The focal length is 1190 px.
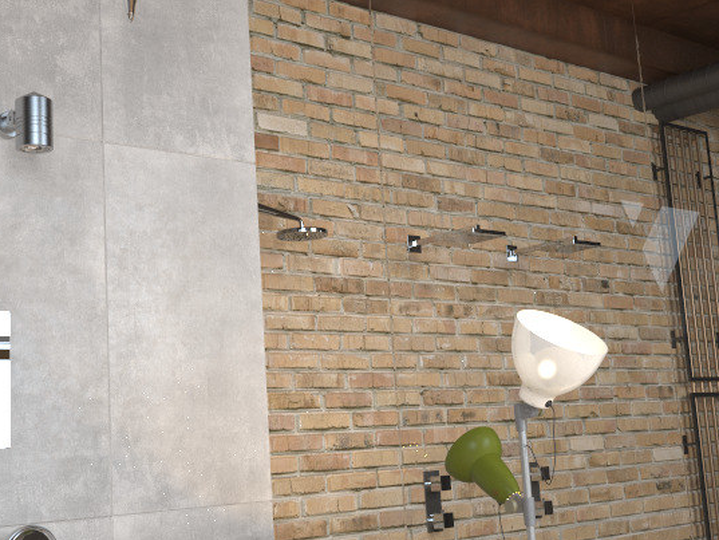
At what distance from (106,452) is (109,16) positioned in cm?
136

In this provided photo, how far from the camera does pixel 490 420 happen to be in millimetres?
3714

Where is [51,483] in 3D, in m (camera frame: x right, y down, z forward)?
(-0.87, 0.60, 3.42)

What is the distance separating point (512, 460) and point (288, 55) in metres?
1.97

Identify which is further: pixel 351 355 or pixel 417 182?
pixel 351 355

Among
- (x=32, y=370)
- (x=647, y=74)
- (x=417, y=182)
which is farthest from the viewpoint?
(x=647, y=74)

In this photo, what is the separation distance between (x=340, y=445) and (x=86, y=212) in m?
1.54

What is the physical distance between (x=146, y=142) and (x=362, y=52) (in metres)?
1.55

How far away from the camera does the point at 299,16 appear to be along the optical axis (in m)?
4.89

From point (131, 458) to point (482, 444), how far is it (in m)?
1.05

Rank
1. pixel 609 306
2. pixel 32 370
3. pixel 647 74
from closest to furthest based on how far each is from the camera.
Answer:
pixel 32 370 < pixel 609 306 < pixel 647 74

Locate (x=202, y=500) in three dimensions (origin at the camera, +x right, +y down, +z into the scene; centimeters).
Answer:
(-48, 71, 373)

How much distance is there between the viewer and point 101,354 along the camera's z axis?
3.58m

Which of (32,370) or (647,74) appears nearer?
(32,370)

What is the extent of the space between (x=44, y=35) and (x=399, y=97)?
43.0 inches

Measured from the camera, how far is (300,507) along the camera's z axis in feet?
14.8

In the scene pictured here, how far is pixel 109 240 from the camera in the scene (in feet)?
12.0

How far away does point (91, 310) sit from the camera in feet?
11.8

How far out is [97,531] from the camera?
3.49 m

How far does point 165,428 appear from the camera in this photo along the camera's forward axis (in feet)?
12.1

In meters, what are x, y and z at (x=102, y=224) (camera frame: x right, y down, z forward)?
(-0.78, -0.14, 3.66)

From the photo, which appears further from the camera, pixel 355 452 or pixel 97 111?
pixel 355 452

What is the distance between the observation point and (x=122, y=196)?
3.72 meters
